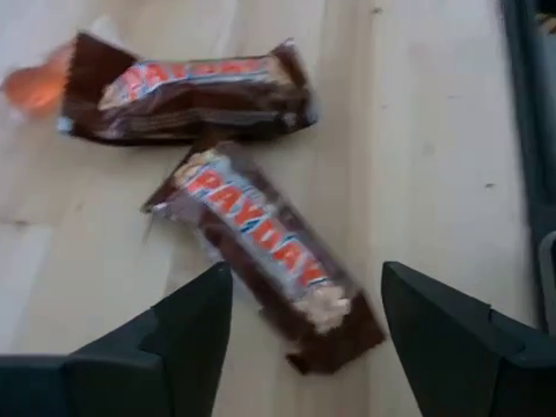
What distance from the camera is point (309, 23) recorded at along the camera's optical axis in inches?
7.36

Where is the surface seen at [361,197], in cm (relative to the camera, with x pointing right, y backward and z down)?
(3.4, -15.4, -0.5)

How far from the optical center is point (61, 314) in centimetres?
12.8

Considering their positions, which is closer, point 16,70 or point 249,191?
point 249,191

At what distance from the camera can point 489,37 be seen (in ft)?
0.64

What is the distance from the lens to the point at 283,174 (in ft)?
0.51

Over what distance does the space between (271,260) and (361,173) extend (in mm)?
61

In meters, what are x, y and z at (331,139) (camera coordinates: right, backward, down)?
(0.023, -0.163, -0.030)

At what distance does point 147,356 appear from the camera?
2.25 inches

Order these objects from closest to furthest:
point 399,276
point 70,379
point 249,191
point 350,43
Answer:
point 70,379, point 399,276, point 249,191, point 350,43

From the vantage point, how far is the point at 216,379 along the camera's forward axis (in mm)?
88

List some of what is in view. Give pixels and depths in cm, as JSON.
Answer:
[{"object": "dark brown oblong wrapped bar", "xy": [265, 250], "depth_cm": 12.3}, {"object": "small orange twist-wrapped sweet", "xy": [28, 86], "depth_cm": 14.9}]

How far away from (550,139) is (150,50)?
0.19 meters

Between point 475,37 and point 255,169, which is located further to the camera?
point 475,37

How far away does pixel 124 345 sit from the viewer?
0.06m

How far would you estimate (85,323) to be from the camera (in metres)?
0.13

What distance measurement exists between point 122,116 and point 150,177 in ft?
0.08

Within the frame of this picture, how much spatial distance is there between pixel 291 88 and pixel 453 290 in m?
0.10
